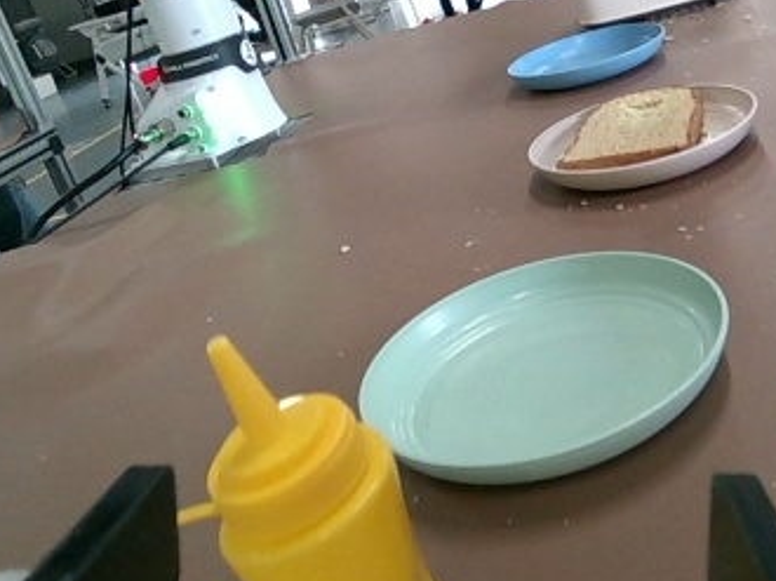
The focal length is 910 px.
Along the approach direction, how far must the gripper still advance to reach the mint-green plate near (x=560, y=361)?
about 32.7 cm
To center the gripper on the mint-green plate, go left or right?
right
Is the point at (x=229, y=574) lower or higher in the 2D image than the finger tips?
lower
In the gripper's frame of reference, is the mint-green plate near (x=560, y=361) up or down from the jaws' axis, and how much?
8.9 cm down
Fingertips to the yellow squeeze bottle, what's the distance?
about 6.2 cm
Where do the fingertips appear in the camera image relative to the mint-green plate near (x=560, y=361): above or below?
below
